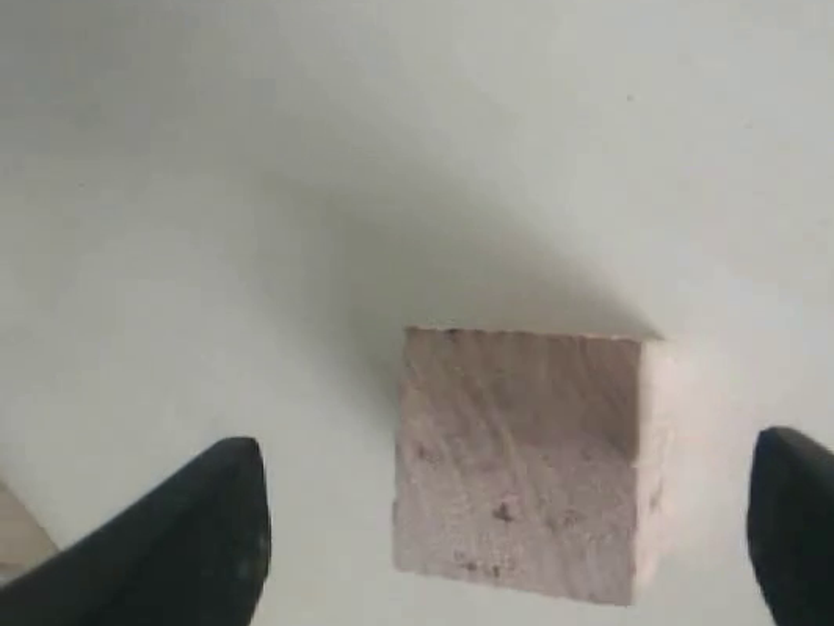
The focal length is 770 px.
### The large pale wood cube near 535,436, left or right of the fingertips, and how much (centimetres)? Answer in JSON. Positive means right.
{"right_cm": 0.6}

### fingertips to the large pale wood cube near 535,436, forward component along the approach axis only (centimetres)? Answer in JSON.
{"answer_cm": 2.8}

